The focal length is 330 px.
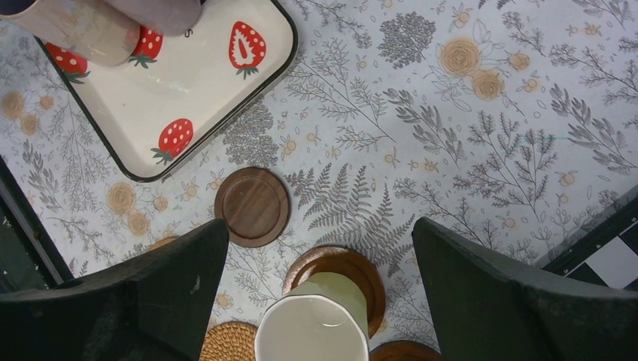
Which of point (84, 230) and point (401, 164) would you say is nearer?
point (401, 164)

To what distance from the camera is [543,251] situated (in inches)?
12.39

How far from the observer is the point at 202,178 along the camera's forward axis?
1.262 feet

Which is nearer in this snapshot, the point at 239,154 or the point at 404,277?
the point at 404,277

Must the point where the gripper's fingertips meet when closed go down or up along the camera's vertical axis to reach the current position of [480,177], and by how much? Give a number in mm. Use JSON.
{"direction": "up", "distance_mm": 25}

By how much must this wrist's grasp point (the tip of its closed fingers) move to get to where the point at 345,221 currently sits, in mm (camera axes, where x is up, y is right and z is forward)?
(-22, 26, 202)

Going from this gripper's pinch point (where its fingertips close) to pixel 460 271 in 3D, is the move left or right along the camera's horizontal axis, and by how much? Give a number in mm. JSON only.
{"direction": "right", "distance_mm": 43}

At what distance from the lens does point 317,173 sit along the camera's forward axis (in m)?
0.359

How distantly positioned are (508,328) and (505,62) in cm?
33.2

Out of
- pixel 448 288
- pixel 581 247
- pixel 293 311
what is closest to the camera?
pixel 448 288

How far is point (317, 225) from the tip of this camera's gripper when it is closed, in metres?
0.209

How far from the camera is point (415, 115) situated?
1.125ft

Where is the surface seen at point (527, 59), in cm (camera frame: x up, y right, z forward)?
(12.7, 20.7, 32.5)

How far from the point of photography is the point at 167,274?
0.299 ft

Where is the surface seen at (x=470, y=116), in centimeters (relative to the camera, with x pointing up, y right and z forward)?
(7.0, 15.3, 33.3)

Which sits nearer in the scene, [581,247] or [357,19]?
[581,247]

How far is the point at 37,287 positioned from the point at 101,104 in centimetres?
25.2

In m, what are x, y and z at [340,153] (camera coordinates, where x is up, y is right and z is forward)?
(0.034, 0.020, 0.356)

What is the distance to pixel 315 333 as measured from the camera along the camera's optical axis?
0.893 feet

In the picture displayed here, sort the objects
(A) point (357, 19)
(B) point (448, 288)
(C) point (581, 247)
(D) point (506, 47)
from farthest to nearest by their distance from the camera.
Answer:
(A) point (357, 19)
(D) point (506, 47)
(C) point (581, 247)
(B) point (448, 288)

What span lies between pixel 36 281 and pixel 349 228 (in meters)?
0.416

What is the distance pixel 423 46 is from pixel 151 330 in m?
0.354

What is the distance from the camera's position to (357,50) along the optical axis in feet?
1.173

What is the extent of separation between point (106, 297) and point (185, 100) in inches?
14.41

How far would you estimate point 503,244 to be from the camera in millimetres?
322

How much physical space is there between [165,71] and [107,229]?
0.210 meters

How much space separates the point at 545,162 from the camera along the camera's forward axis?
318mm
